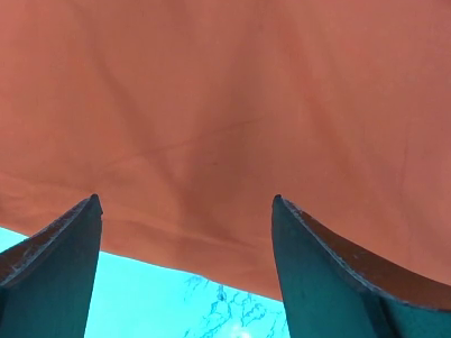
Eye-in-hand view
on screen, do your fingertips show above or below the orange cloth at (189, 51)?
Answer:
below
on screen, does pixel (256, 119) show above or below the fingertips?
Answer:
above
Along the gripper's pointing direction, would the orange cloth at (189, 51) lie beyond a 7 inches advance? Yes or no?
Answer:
no
